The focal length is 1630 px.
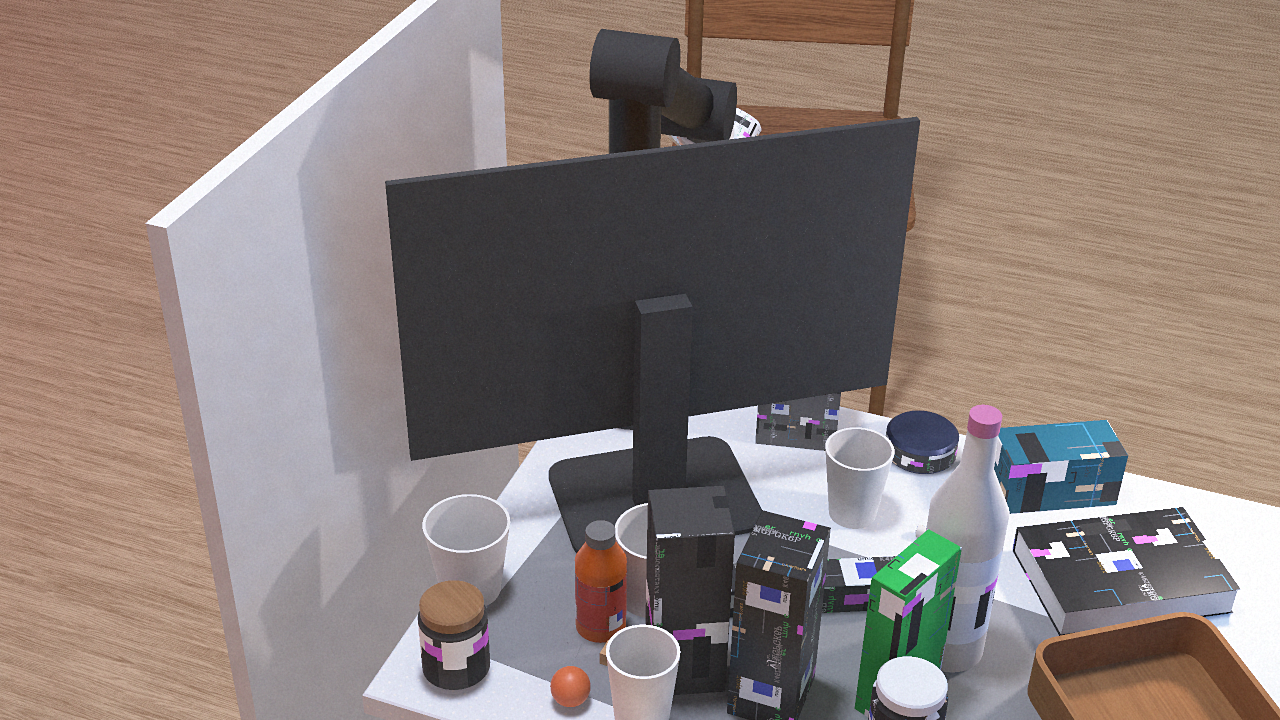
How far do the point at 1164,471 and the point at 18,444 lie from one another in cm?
211.4

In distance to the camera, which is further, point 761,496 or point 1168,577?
point 761,496

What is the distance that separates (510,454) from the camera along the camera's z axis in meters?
2.241

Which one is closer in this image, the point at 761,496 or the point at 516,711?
the point at 516,711

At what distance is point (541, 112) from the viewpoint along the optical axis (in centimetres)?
411.6

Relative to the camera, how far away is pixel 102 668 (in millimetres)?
2563

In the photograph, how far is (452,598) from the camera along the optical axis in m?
1.595

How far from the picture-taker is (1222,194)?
12.540ft

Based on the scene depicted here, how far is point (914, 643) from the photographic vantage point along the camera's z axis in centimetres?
155.0

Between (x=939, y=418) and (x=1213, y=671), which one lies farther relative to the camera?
(x=939, y=418)

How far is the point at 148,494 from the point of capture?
2.903 metres

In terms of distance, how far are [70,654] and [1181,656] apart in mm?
1732

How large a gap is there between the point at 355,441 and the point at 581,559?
306 millimetres

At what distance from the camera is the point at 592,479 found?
1875mm

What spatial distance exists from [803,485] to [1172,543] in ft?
1.344

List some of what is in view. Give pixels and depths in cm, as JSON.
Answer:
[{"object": "bottle", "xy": [600, 584], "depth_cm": 163.0}, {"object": "can", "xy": [923, 441], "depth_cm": 190.0}]

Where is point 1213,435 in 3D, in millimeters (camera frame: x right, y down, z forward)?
(1085, 143, 3080)

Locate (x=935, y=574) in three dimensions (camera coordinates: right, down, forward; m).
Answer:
(0.275, 0.200, 1.517)
